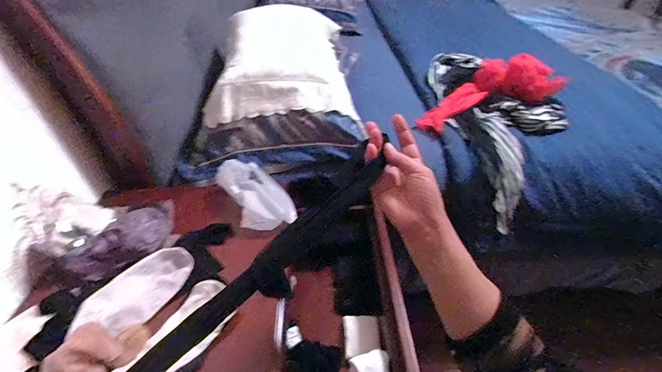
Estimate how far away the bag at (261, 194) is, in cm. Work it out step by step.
Edges: (233, 159), (272, 230)
True size ≈ 17.3 cm
Size in pixels = √((272 - 233)² + (230 - 159)²) = 81 px
Focal length ≈ 340 px
Depth = focal length · true size / size in pixels = 340 · 17.3 / 81 = 72.6 cm
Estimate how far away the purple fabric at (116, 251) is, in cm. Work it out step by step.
Edges: (48, 281), (169, 210)
True size ≈ 25.1 cm
Size in pixels = √((169 - 48)² + (281 - 210)²) = 140 px
Depth = focal length · true size / size in pixels = 340 · 25.1 / 140 = 61.0 cm
